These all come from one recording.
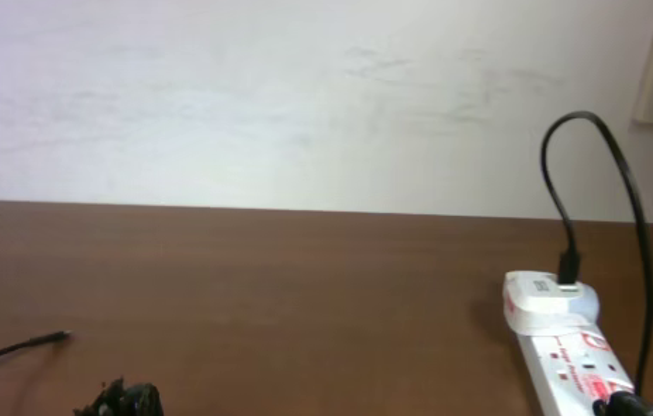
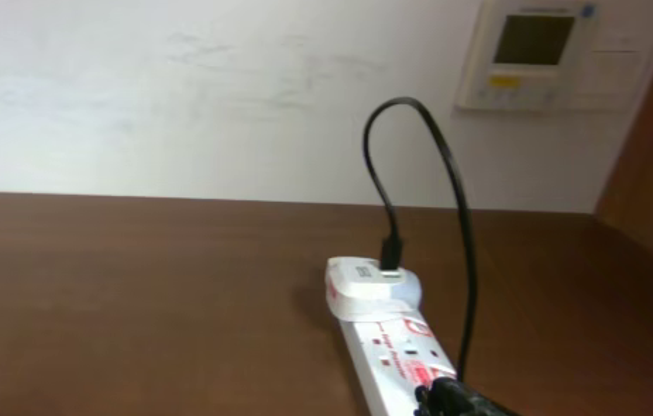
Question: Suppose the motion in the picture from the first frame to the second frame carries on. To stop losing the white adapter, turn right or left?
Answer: left

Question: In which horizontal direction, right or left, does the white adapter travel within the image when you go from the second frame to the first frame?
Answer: right

